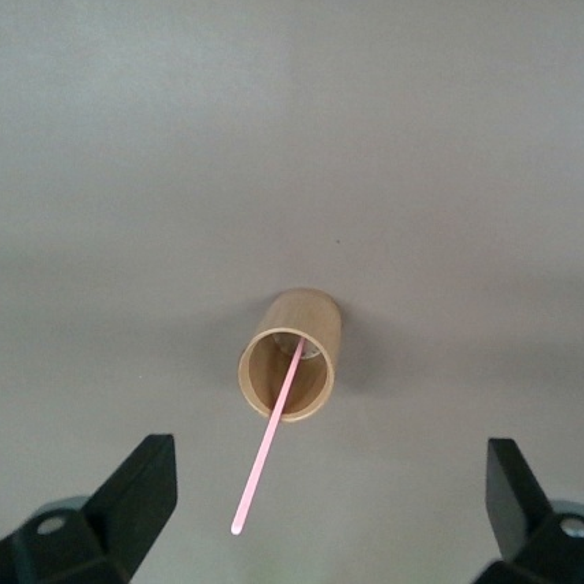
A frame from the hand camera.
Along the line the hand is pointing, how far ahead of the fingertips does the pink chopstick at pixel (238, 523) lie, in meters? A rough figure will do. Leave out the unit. 0.19
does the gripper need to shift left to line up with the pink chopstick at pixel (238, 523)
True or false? true
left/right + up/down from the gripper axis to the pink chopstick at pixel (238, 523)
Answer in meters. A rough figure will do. left 0.08, down 0.15
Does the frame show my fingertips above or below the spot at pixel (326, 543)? above
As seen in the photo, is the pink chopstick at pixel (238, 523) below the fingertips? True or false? true
